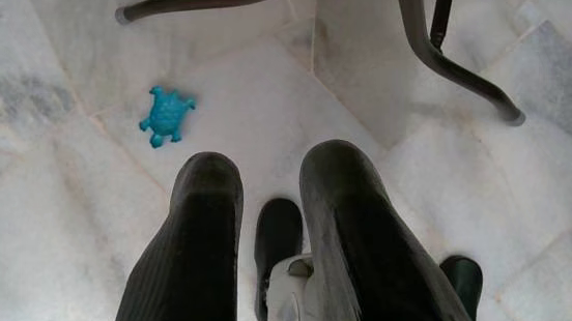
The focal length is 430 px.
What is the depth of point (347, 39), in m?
0.66
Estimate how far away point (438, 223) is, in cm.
65.0
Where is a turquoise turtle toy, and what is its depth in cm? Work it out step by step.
Pixel: (165, 115)
Edges: (151, 145), (176, 91)
Apparent size = sqrt((176 - 151)^2 + (145 - 91)^2) = 60 px
Physical size: about 8.8 cm
Depth = focal length * physical size / apparent size = 430 * 8.8 / 60 = 63.1 cm
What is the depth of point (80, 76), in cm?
65.2
